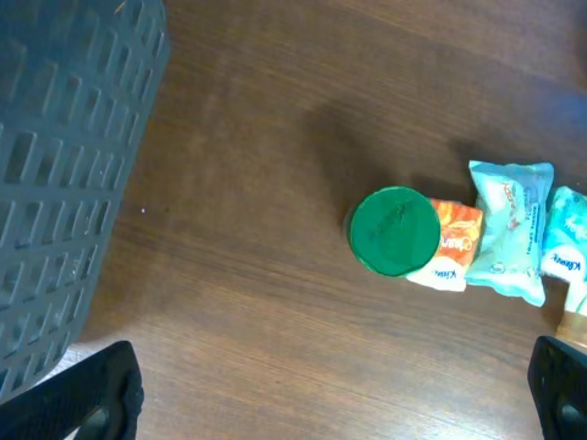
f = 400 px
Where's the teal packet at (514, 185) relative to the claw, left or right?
right
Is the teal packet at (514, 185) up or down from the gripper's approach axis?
down
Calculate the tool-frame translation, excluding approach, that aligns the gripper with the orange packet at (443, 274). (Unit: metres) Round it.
right 0.09 metres / down 0.12 metres
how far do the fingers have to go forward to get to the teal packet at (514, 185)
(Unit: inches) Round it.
10 inches
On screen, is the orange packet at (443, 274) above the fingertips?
yes
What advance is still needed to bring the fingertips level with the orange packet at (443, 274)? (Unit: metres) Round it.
0.22 metres
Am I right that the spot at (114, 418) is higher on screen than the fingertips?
no
